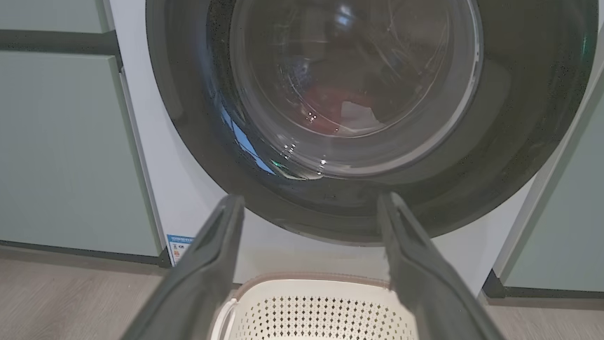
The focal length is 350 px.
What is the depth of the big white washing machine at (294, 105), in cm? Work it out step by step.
Actual size ~ 56.0 cm
Opposite edges: (129, 105), (576, 105)
Size in the image = 576 - 129 = 447 px
Distance from the camera = focal length * actual size / size in the image = 350 * 56.0 / 447 = 43.8 cm
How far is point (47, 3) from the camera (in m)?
0.42
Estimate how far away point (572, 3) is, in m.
0.32
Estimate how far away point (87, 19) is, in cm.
43.1
